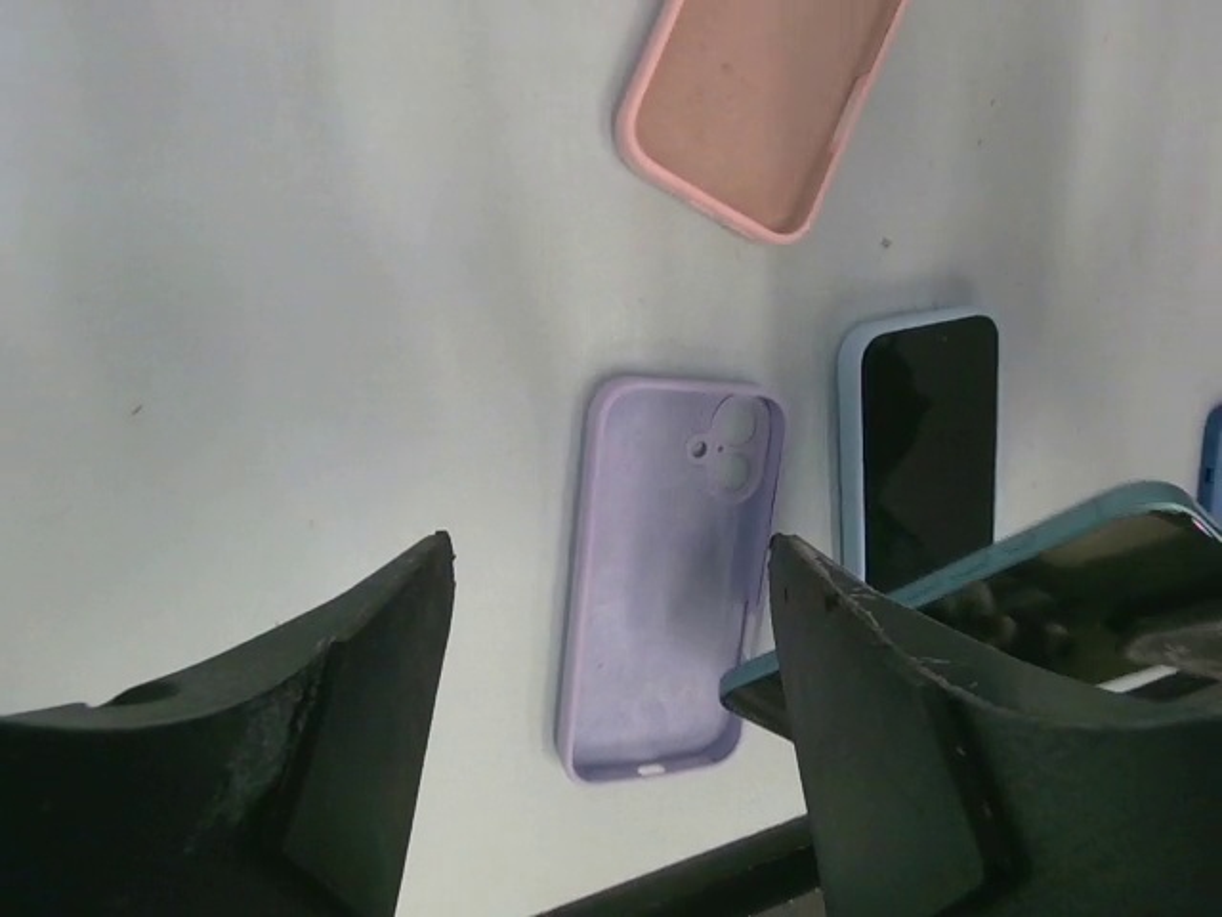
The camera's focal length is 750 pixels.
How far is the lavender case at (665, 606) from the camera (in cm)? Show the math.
True size ≈ 15.5 cm
Edge pixels: (647, 774), (690, 381)
Size in pixels = sqrt((690 - 647)^2 + (774 - 381)^2) = 395 px
Depth = focal length * true size / size in pixels = 750 * 15.5 / 395 = 29.4 cm
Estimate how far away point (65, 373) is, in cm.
19.3
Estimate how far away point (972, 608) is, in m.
0.194
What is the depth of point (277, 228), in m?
0.204
